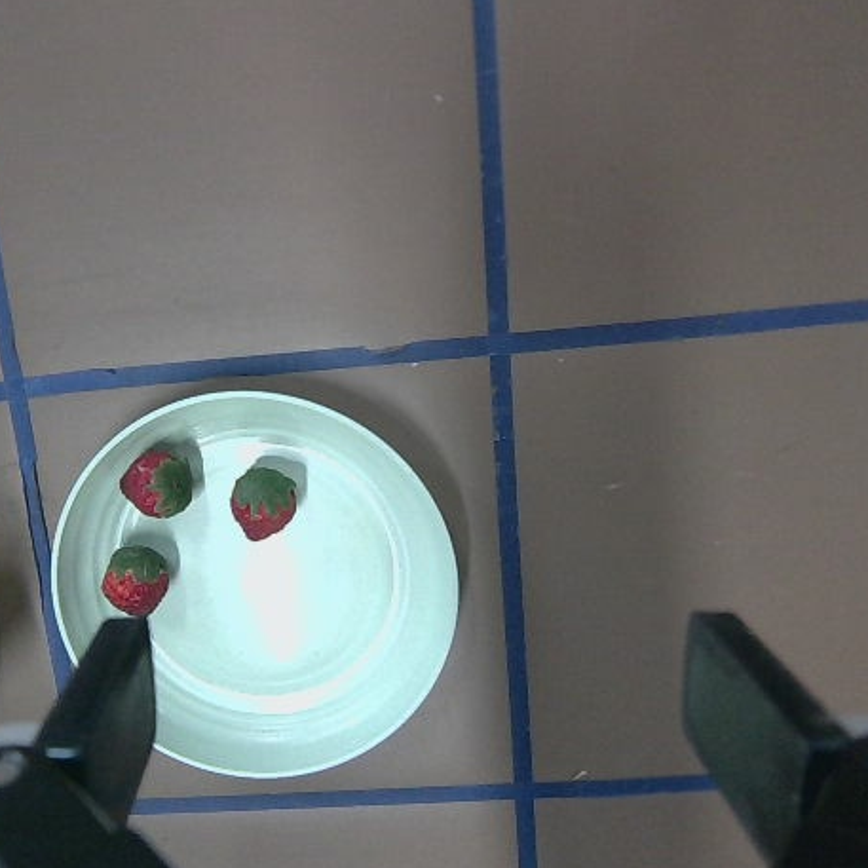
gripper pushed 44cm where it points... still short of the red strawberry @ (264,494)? no
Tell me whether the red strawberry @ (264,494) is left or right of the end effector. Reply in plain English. For alignment with the red strawberry @ (264,494), the direction of travel is left.
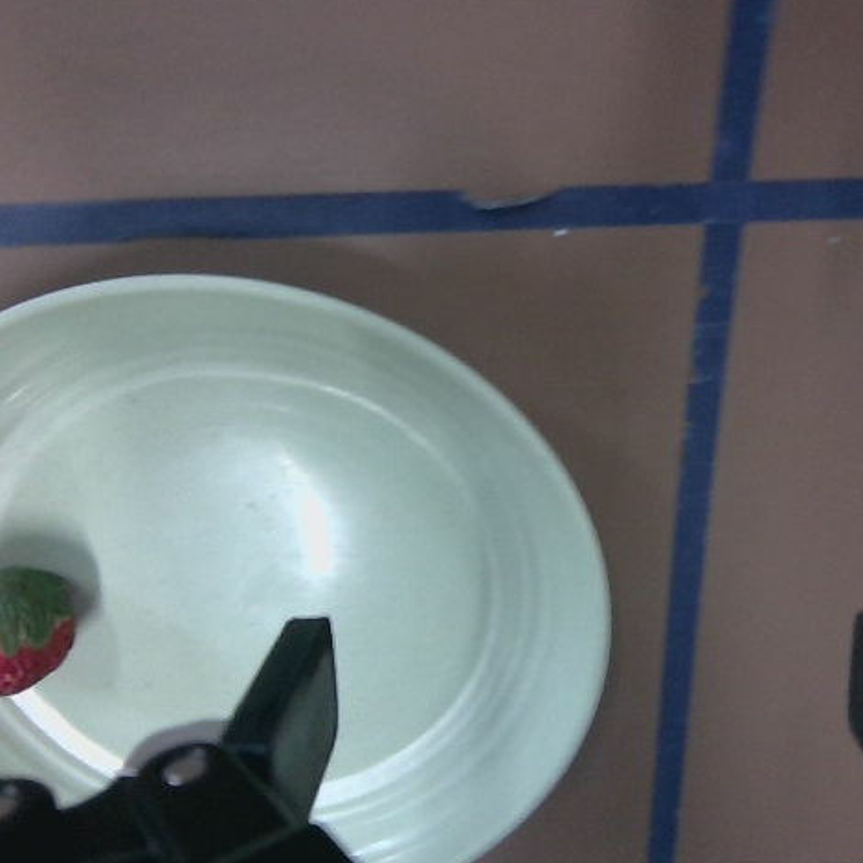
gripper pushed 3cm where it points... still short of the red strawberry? yes
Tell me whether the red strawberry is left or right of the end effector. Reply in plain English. For alignment with the red strawberry, the direction of travel is left.
